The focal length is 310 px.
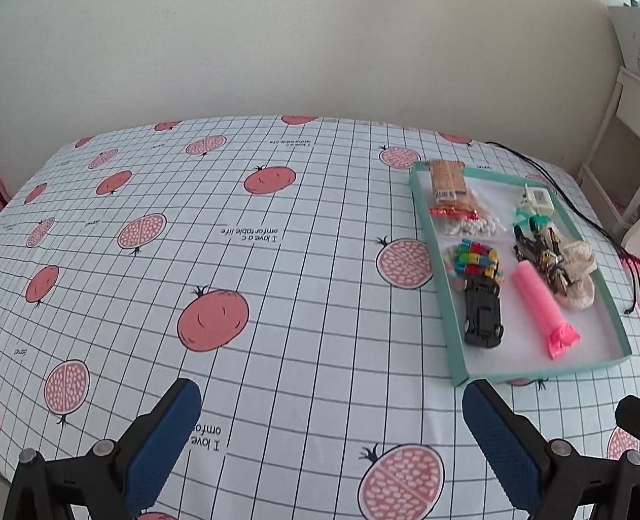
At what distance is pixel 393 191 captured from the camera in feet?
1.309

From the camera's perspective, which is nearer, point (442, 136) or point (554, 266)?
point (554, 266)

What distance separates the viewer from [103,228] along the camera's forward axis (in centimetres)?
36.7

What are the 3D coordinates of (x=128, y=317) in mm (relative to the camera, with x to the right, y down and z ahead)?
(-199, 54, 275)

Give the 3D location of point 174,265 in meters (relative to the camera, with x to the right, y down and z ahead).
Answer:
(-0.161, 0.003, 0.319)

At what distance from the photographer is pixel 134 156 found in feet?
1.640

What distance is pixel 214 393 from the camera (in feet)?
0.752

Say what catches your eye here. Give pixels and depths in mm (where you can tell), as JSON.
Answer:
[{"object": "teal-rimmed tray", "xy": [621, 328]}, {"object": "pink hair roller", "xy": [541, 306], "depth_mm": 255}, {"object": "biscuit packet", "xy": [448, 180], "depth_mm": 330}, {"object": "black toy car", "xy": [483, 311], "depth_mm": 244}]

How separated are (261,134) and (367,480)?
0.520 m

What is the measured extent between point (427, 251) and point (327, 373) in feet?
0.577

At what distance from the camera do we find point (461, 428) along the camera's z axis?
20.6cm

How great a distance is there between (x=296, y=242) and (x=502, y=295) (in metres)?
0.229

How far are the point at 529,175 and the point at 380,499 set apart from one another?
55.0 cm

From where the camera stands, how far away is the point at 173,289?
29.8cm

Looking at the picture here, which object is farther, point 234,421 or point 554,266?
point 554,266

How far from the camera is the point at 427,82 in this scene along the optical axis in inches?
20.59

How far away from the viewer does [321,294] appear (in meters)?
0.293

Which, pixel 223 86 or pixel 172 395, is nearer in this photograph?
pixel 172 395
